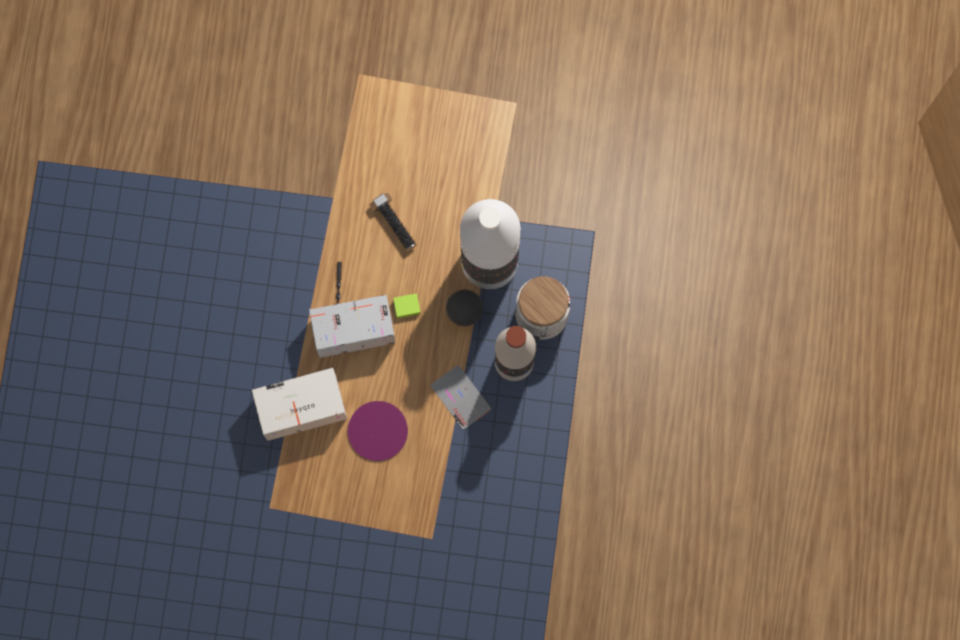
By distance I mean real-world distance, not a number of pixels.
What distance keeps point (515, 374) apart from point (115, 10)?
143.5 cm

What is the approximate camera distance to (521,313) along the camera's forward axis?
3.575m

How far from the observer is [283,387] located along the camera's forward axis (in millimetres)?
3583

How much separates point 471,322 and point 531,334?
0.307ft

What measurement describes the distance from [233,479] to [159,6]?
1316 millimetres

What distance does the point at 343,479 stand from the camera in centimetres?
363.0

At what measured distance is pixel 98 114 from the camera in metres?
4.569

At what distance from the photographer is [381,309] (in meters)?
3.599

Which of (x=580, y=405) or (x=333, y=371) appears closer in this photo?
(x=333, y=371)

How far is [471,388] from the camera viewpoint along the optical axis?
365.4 centimetres

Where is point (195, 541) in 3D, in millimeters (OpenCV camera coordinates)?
(-431, 336, 3614)

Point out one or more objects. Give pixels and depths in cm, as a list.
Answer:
- bolt [392, 220]: 367.7 cm
- box [299, 404]: 357.8 cm

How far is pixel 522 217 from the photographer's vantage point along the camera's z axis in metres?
4.531

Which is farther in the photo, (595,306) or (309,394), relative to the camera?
(595,306)

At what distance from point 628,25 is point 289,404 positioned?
4.462 feet

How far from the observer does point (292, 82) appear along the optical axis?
180.27 inches

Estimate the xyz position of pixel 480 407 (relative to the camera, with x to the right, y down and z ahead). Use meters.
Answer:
(0.001, 0.134, 3.648)
